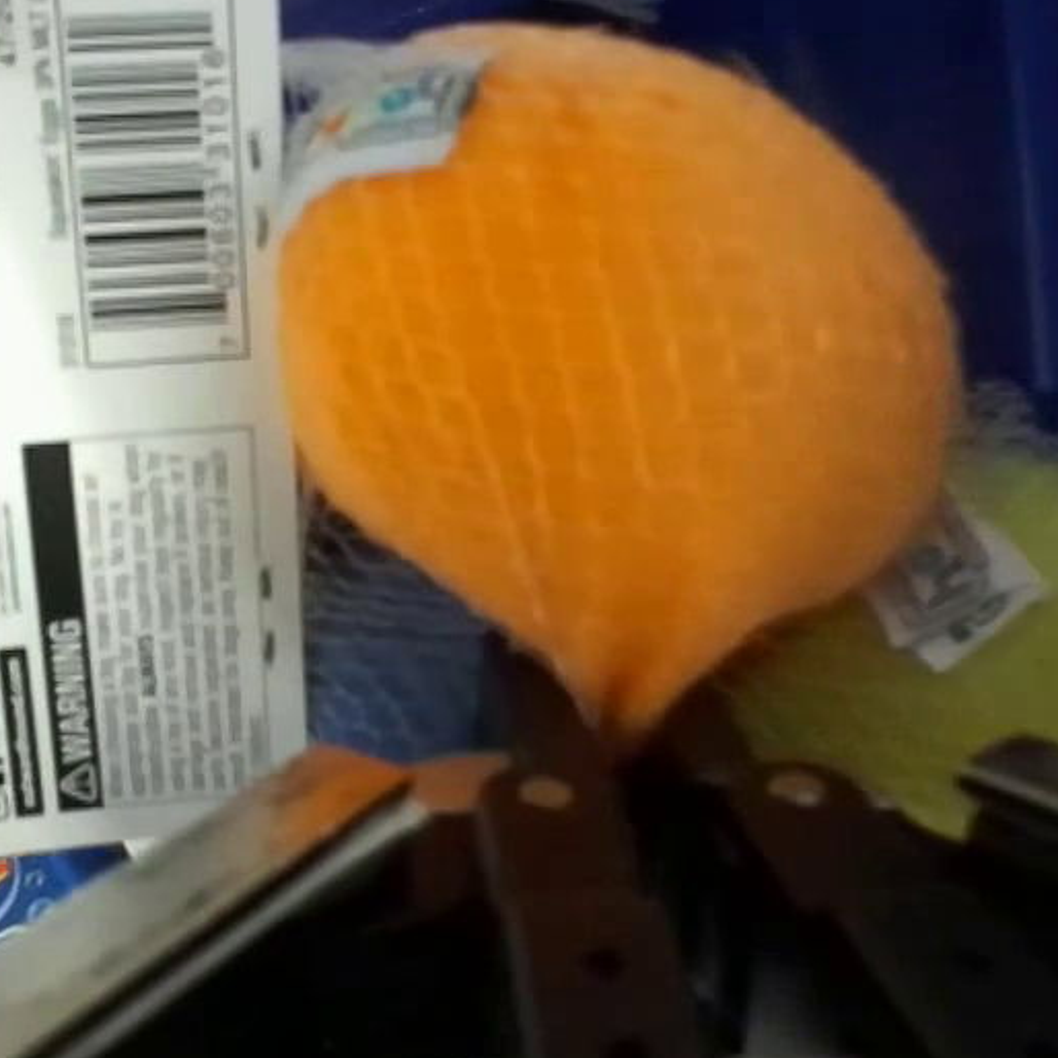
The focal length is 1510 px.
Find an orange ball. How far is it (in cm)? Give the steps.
Location: (624, 342)
Opposite edges: (407, 172), (876, 571)
Apparent size = sqrt((876 - 407)**2 + (571 - 172)**2) = 616 px
True size ~ 6.0 cm
Distance from the camera = focal length * true size / apparent size = 1510 * 6.0 / 616 = 14.7 cm
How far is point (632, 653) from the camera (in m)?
0.144
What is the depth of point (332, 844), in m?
0.117
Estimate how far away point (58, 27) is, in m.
0.148
